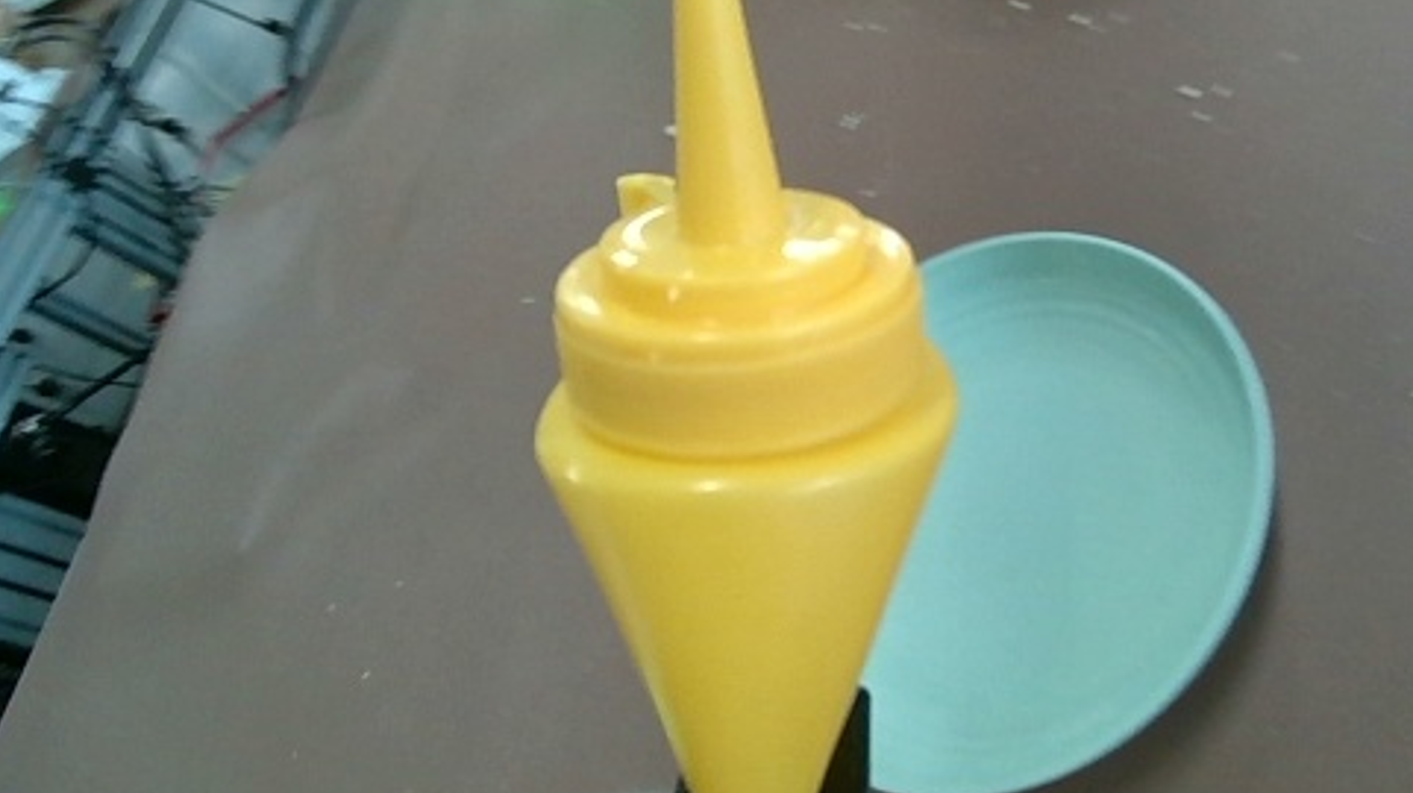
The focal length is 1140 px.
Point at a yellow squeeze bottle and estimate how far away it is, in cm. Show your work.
Position in the image: (750, 412)
Endpoints: (538, 446), (905, 538)
Span in the image = sqrt((905 - 538)^2 + (538 - 446)^2) = 378 px
True span: about 3.7 cm
Distance = focal length * true span / span in the image = 1140 * 3.7 / 378 = 11.2 cm
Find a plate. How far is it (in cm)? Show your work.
Position in the image: (1088, 541)
Endpoints: (1040, 782), (1118, 241)
Span in the image = sqrt((1118 - 1040)^2 + (782 - 241)^2) = 547 px
True span: about 17.8 cm
Distance = focal length * true span / span in the image = 1140 * 17.8 / 547 = 37.1 cm
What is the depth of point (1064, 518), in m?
0.377
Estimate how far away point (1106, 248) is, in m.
0.393
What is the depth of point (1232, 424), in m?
0.352
